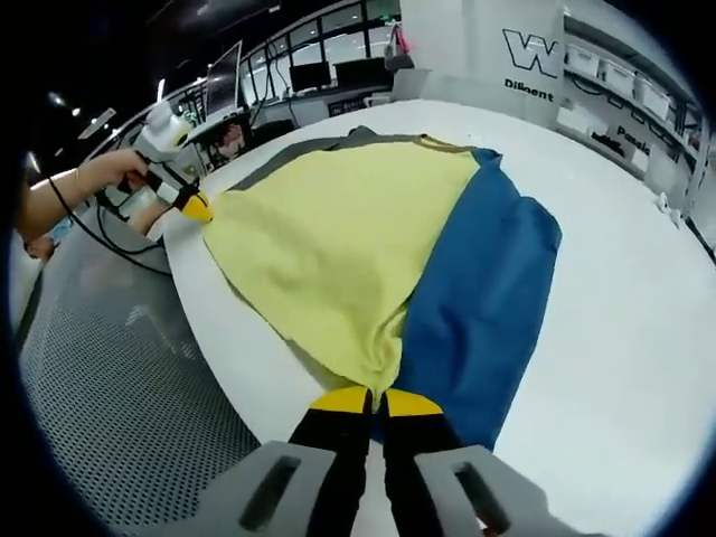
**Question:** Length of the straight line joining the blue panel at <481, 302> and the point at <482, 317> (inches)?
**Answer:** 0.5

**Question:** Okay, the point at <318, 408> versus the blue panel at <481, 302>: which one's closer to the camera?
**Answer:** point at <318, 408>

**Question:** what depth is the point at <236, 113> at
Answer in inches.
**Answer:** 18.9

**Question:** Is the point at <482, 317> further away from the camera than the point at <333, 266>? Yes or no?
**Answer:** no

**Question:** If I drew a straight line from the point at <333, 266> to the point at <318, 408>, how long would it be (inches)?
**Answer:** 4.8

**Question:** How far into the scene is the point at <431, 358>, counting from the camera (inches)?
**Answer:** 5.4

